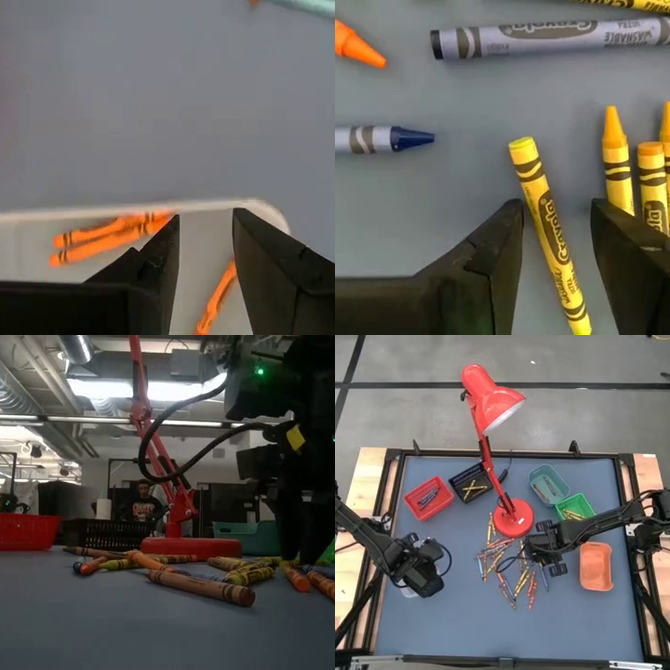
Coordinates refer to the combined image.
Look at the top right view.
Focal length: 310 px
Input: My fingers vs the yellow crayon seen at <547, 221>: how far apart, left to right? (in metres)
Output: From here, 0.003 m left.
